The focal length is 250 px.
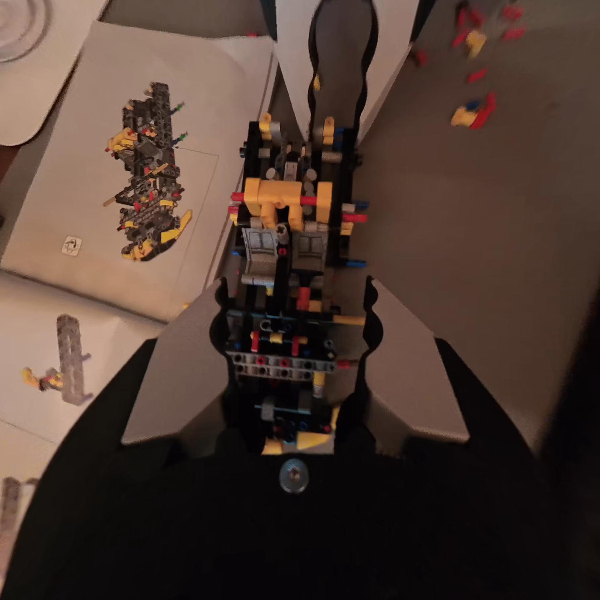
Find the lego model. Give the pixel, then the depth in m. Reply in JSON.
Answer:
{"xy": [285, 201], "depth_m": 0.143}

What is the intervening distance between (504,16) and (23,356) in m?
0.47

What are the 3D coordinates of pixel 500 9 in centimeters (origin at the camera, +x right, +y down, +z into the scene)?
(17.0, -24.7, 21.4)

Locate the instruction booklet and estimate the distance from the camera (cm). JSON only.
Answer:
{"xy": [81, 162], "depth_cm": 22.6}

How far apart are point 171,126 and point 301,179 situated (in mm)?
142

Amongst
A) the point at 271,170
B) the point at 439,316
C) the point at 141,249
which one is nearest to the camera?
the point at 271,170

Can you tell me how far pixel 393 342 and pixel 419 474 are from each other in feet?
0.14

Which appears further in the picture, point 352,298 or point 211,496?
point 352,298

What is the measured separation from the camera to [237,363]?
0.548 feet

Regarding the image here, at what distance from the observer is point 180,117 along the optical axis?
22.4cm

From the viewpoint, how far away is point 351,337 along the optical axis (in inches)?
7.59

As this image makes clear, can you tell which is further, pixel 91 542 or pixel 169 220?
pixel 169 220

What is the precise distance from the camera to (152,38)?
23.5 cm

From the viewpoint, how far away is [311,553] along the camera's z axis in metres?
0.04

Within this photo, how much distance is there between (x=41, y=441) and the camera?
194mm

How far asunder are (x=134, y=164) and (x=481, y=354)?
324 mm

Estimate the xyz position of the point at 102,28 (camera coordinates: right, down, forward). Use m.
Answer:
(-0.189, -0.259, 0.241)

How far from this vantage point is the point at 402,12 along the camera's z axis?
129 mm

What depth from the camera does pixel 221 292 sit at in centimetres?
11.6
